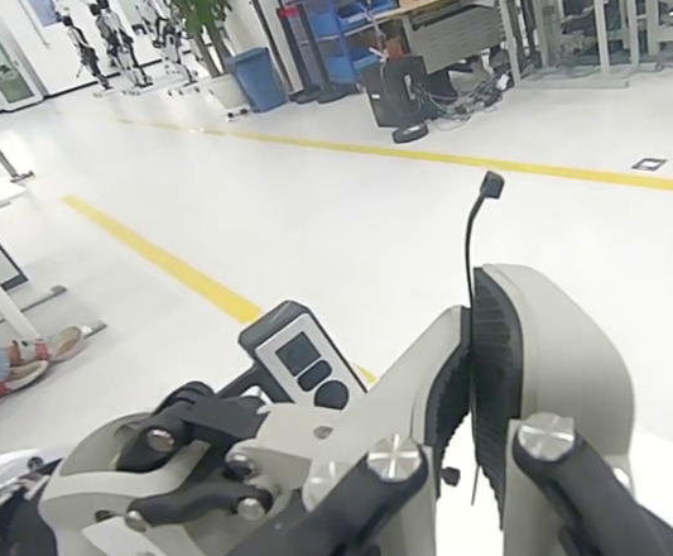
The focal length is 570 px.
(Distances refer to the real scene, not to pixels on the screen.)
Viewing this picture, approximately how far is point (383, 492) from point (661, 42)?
427.7 cm

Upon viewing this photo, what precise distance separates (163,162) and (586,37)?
3.497 meters

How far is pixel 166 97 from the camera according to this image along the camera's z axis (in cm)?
732.9

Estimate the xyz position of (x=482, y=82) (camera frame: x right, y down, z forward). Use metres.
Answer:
(1.035, -1.336, 3.796)

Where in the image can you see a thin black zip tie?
[490, 186]

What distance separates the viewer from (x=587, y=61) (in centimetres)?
371.1

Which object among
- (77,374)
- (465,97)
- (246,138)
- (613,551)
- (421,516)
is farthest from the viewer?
(246,138)

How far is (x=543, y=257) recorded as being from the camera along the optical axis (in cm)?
198.3

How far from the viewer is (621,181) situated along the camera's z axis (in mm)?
2251

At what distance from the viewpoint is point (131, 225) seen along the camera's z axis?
3991 mm

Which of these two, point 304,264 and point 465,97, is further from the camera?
point 465,97

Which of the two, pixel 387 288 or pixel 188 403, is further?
pixel 387 288

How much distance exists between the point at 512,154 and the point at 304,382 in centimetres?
287.4

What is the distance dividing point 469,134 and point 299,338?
130.33 inches

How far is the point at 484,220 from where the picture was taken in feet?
7.821

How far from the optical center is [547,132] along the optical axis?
299.4 centimetres

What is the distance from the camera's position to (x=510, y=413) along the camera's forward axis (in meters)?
0.096

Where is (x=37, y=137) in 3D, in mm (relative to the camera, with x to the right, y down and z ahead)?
(-2997, -1454, 6941)
